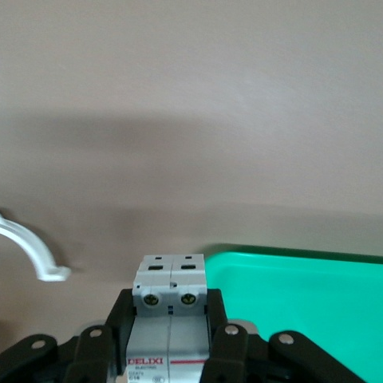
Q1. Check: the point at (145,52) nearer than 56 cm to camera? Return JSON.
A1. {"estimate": true}

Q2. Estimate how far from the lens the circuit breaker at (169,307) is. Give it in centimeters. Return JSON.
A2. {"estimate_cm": 15.0}

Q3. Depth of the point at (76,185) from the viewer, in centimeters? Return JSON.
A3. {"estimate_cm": 30.7}

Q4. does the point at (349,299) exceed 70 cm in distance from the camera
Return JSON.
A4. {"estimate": false}

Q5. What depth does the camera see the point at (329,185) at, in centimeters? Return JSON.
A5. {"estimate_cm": 30.8}

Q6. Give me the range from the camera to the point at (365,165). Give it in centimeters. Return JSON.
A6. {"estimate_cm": 30.4}

